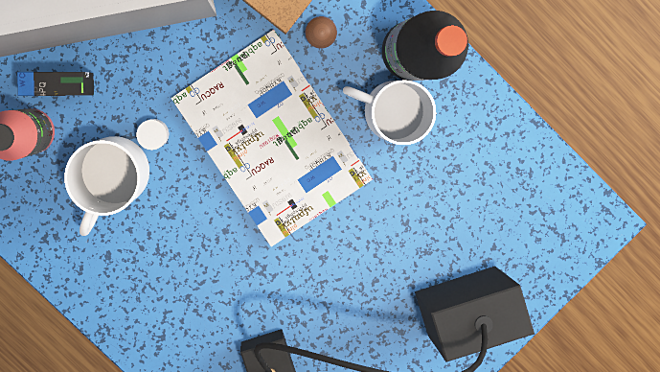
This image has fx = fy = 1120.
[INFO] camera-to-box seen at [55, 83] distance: 1.31 meters
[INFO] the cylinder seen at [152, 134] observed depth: 1.38 meters
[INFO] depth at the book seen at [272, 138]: 1.41 meters
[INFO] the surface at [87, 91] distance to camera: 1.35 meters
